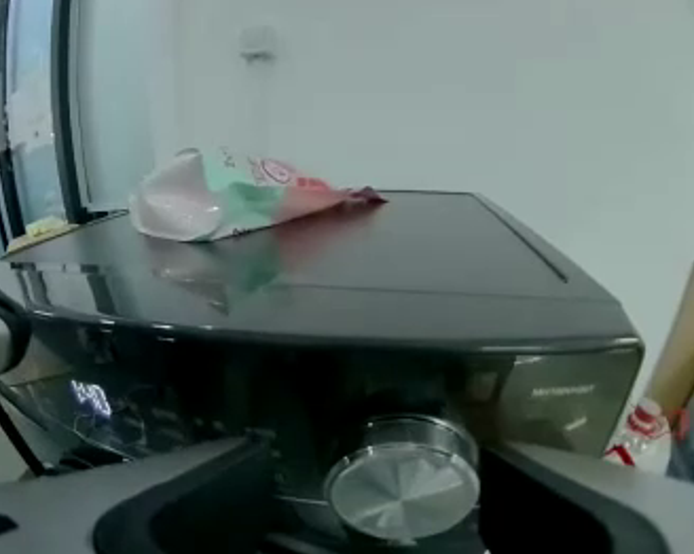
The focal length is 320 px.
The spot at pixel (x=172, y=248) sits 9.6 inches from the camera.
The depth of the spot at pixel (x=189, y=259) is 8.4 inches.
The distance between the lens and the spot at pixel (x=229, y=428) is 5.2 inches.
